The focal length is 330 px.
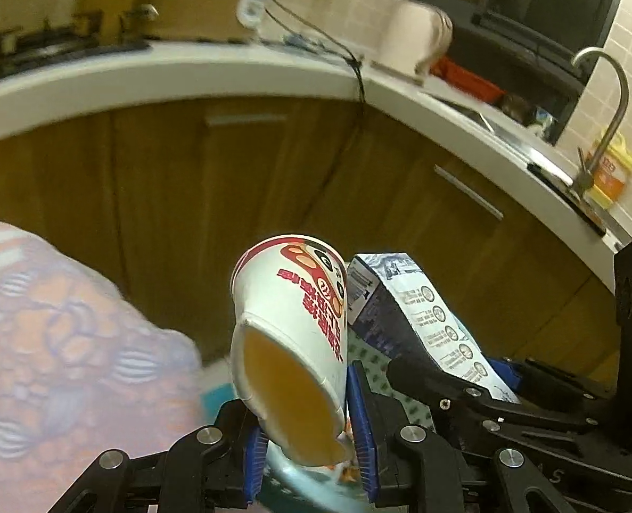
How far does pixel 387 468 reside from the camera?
2.47 inches

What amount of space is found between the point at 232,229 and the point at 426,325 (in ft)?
1.60

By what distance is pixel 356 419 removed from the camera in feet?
0.27

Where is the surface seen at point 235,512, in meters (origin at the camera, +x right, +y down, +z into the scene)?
(-0.042, 0.131, 0.127)

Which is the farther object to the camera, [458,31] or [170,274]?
[458,31]

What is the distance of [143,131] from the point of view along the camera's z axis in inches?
13.56

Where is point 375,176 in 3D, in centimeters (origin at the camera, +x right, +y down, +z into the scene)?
(11.4, -15.7, 61.8)

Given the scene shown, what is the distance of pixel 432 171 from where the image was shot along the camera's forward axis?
532 mm

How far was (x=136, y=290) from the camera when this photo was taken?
0.50 metres

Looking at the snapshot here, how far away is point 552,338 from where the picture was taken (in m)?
0.44

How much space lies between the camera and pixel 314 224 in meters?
0.76

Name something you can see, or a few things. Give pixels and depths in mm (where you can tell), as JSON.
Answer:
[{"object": "white countertop", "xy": [154, 73], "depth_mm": 294}, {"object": "pink patterned cloth", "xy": [48, 367], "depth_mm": 138}, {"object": "carton", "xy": [420, 308], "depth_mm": 168}, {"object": "sink tap", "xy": [623, 97]}]

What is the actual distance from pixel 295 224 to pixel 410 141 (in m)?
0.31

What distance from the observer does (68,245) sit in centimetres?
35.1

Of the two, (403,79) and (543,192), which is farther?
(403,79)

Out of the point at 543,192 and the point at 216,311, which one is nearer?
the point at 543,192

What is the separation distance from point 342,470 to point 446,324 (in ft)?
0.42

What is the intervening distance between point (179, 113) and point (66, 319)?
29.9 centimetres
